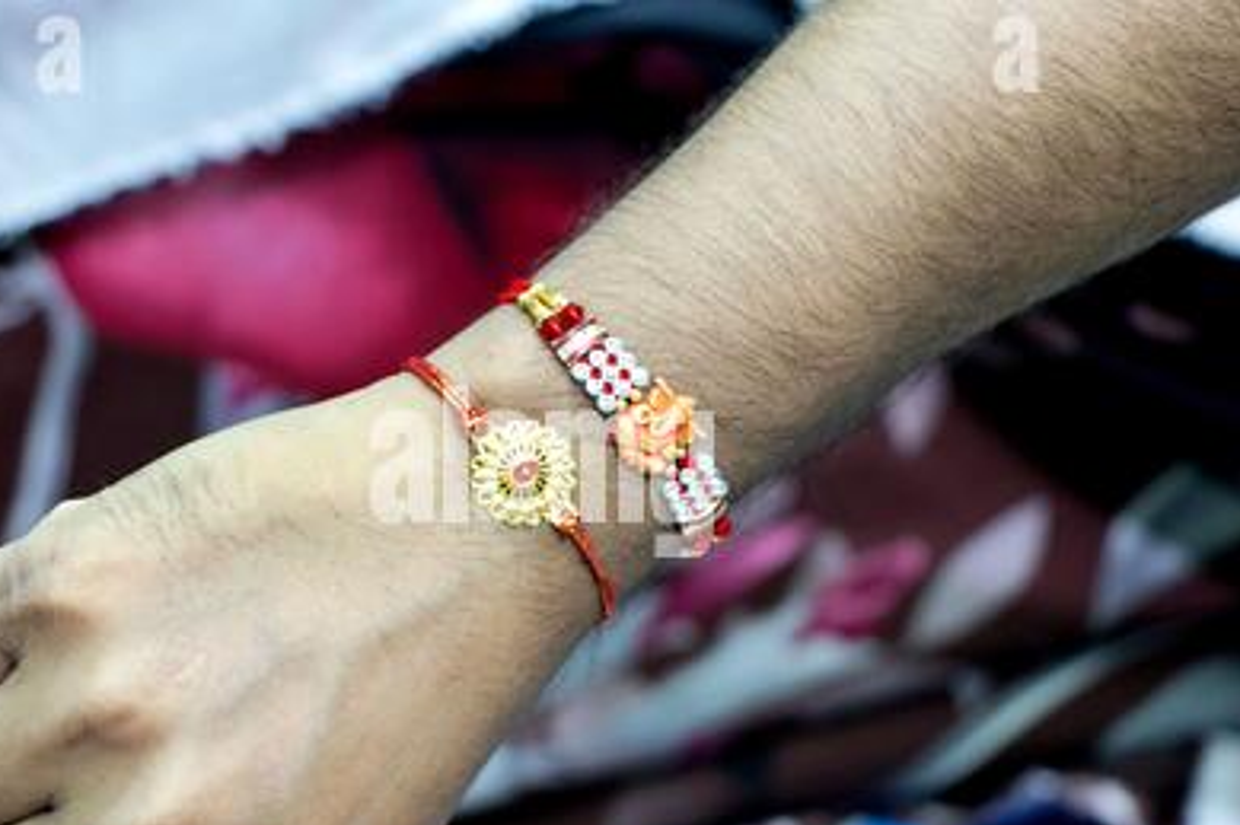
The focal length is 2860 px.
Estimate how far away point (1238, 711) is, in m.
0.696
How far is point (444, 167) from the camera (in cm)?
68.1
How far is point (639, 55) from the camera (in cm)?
67.4
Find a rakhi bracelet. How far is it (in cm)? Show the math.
Location: (632, 412)
Edges: (530, 281), (728, 536)
Size in pixels = sqrt((728 - 530)^2 + (536 - 281)^2) = 323 px
True size: about 6.1 cm
Distance from the camera = focal length * true size / size in pixels = 2860 * 6.1 / 323 = 54.0 cm
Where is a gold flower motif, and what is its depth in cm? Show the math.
Location: (524, 473)
Edges: (486, 434), (562, 517)
Size in pixels = sqrt((562 - 486)^2 + (517 - 434)^2) = 113 px
True size: about 2.1 cm
Distance from the camera = focal length * true size / size in pixels = 2860 * 2.1 / 113 = 53.2 cm
